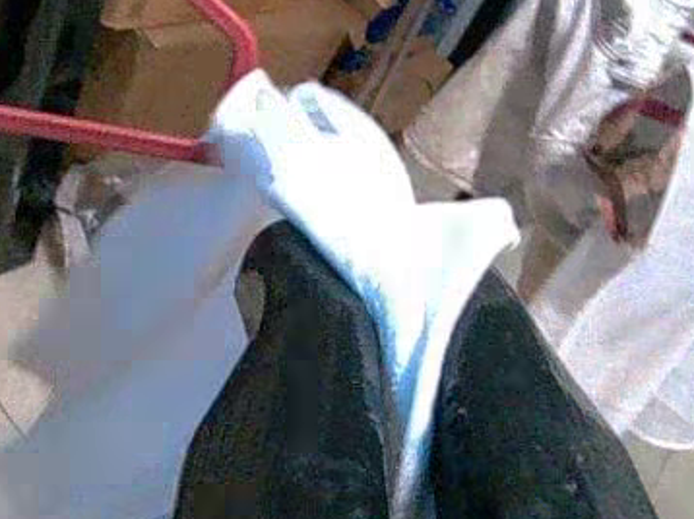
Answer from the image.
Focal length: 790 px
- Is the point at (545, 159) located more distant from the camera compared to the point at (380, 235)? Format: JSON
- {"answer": true}
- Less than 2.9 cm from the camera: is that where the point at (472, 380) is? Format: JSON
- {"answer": false}
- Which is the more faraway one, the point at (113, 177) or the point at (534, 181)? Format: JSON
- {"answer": "point at (113, 177)"}
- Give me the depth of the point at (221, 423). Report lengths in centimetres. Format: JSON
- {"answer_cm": 6.5}
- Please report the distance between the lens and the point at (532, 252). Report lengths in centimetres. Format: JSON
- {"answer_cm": 94.6}
